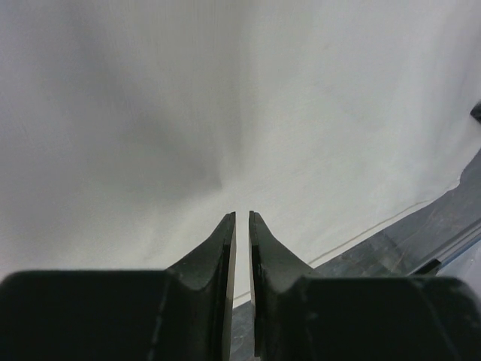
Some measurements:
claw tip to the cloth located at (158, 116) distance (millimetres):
63
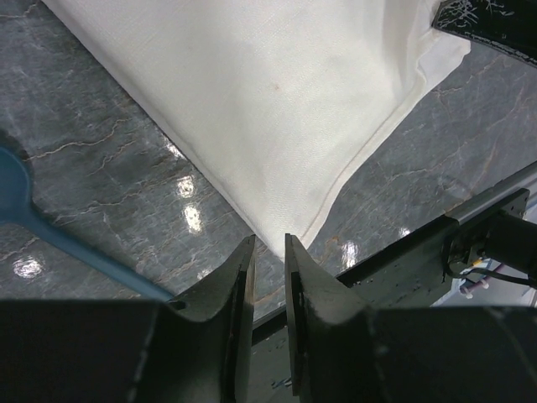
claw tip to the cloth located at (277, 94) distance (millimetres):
95
